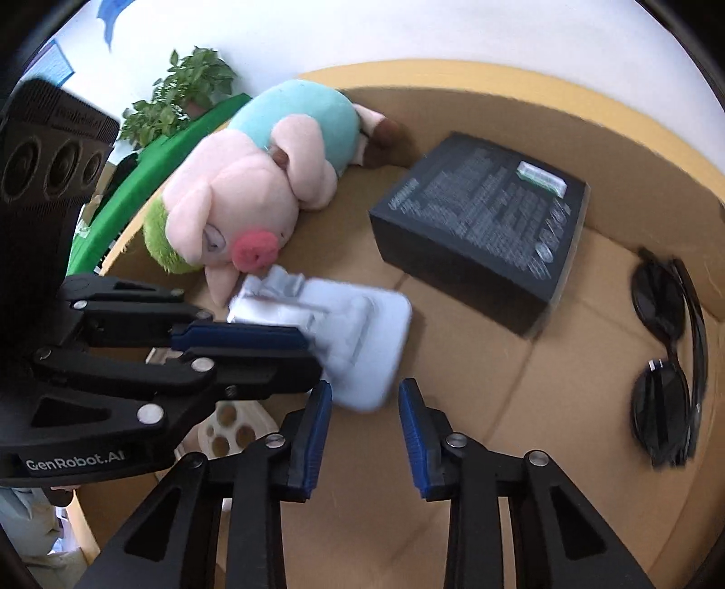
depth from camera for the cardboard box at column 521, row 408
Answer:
113 millimeters
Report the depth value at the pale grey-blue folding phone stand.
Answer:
132 millimeters
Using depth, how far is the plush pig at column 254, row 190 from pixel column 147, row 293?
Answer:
79 millimeters
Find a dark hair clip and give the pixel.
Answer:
Not found
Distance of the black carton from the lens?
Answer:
113 millimeters
